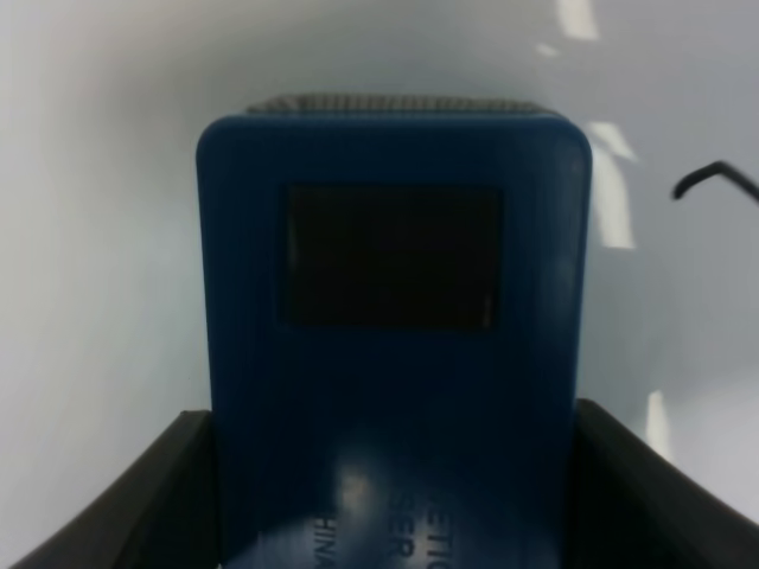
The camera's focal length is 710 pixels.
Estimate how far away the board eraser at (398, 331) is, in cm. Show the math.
Physical size ~ 5.0 cm
Edge pixels: (209, 331), (578, 331)
Apparent size = 578 - 209 = 369 px
Depth = focal length * physical size / apparent size = 710 * 5.0 / 369 = 9.6 cm
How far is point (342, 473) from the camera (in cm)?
10.2
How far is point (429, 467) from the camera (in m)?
0.101
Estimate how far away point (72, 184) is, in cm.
13.6
